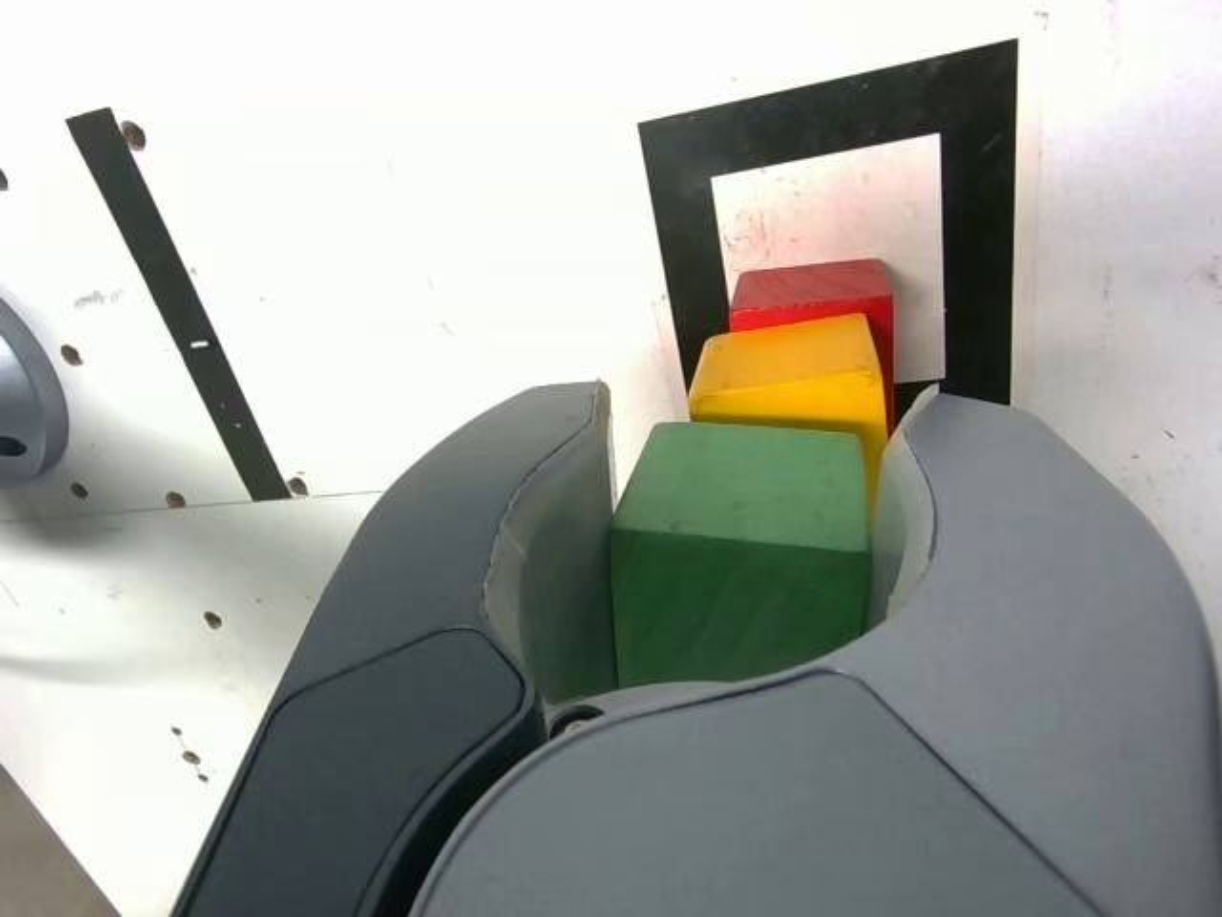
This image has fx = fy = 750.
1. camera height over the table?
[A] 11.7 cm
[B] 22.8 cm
[B] 22.8 cm
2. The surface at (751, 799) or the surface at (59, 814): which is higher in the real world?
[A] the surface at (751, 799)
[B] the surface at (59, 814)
[A] the surface at (751, 799)
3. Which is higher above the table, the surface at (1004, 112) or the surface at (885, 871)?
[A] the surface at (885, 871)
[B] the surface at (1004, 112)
[A] the surface at (885, 871)
